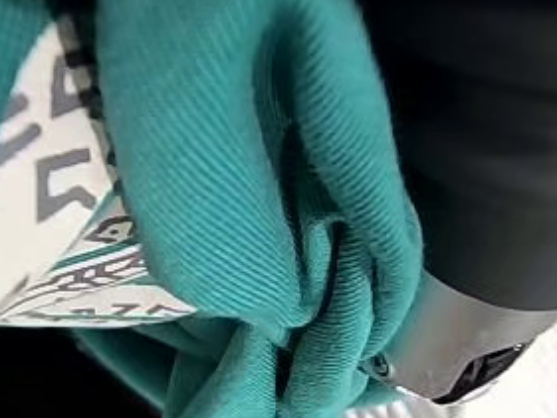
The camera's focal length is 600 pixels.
At what distance from the camera does the spot at x=52, y=161 appear in m? Round it. Answer: 0.06
Estimate how far from the lens the spot at x=129, y=161 is. Give it in m. Round it. Answer: 0.06
i need the depth for the spot at x=536, y=262
Give it in m. Round it. Answer: 0.08
